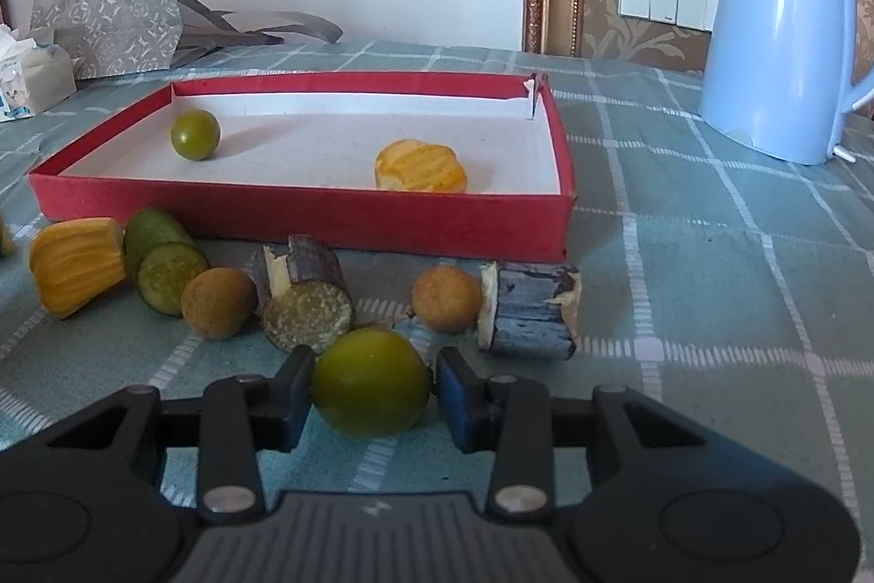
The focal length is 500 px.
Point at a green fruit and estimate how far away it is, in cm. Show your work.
Position in the image: (369, 386)
Opposite edges: (326, 419), (416, 351)
Apparent span = √((416 - 326)² + (419 - 351)²) = 113 px
True span ≈ 3.0 cm
Depth = focal length × true span / apparent span = 500 × 3.0 / 113 = 13.3 cm
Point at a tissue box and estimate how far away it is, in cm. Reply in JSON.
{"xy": [25, 85], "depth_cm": 48.1}
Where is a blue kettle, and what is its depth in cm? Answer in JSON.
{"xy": [777, 91], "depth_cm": 30.5}
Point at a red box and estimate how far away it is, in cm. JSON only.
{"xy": [291, 166], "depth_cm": 31.5}
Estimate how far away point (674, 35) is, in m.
0.56
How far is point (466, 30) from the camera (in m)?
0.75
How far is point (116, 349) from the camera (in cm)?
18.8
